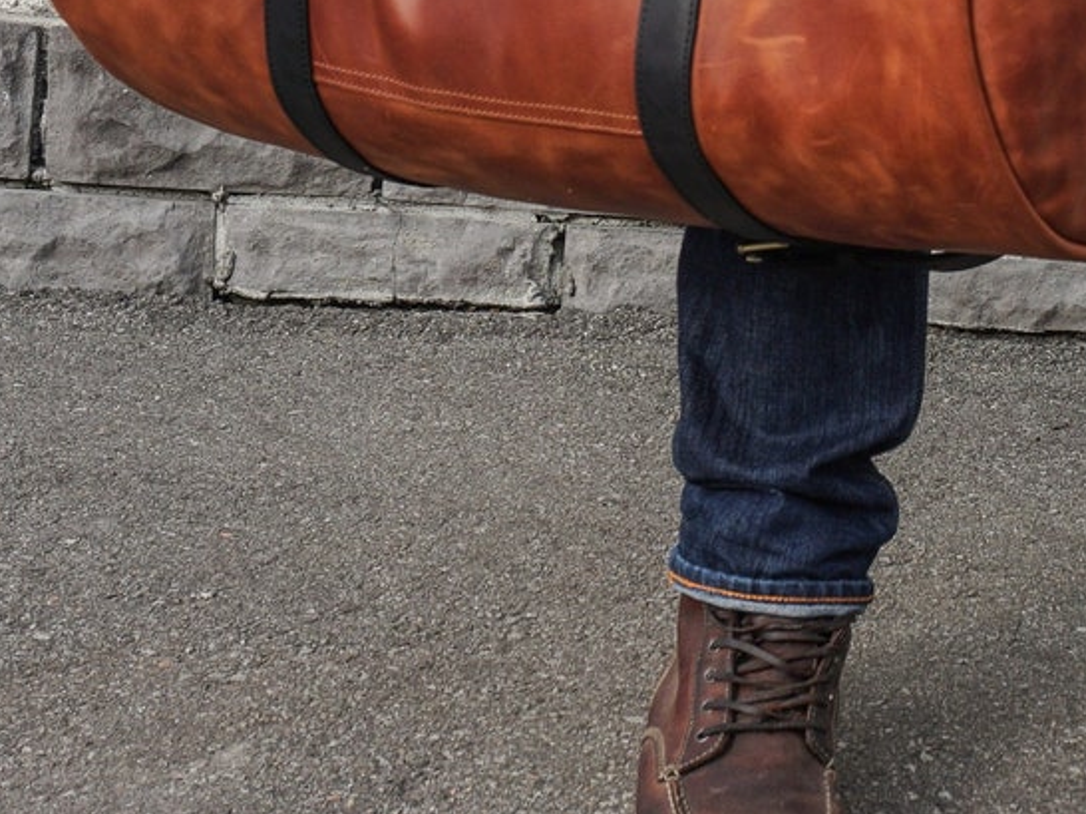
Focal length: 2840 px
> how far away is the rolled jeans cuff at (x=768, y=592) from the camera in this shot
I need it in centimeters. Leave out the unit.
138.1
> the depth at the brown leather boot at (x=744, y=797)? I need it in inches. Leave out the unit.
53.1
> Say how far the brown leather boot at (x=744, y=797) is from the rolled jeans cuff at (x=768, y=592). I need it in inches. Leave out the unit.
3.8
